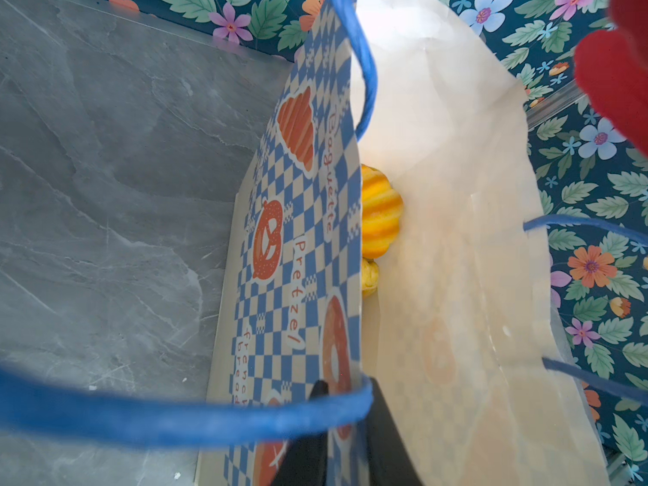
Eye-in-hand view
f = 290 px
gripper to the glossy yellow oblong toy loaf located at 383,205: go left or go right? For the glossy yellow oblong toy loaf located at 383,205, it's right.
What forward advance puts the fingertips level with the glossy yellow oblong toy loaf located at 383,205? Close to 18.6cm.
